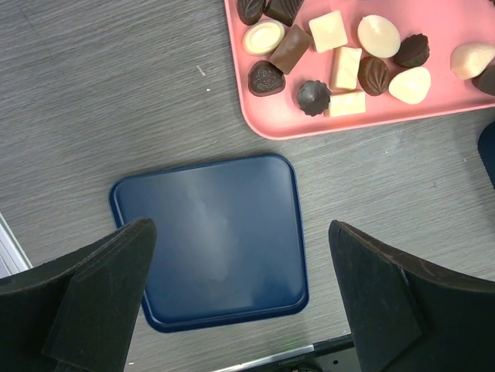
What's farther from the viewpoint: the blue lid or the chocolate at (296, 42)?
the blue lid
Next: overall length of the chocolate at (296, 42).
approximately 1.4 inches
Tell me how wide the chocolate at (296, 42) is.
approximately 0.8 inches
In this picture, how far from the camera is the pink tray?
approximately 10.5 inches
